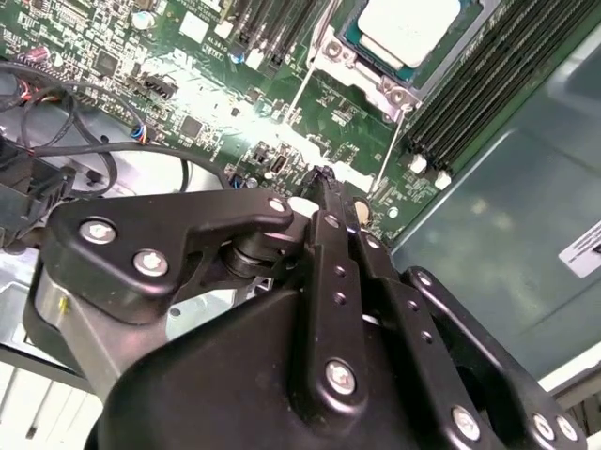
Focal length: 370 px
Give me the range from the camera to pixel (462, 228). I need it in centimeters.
22.1 cm.
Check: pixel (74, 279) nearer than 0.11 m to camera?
Yes.
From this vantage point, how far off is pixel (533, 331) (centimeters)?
14.3 cm.
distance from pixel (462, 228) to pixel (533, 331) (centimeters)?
8.7 cm.
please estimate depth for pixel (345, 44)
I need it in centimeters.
20.5 cm.
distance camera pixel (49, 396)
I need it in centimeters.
37.4 cm.
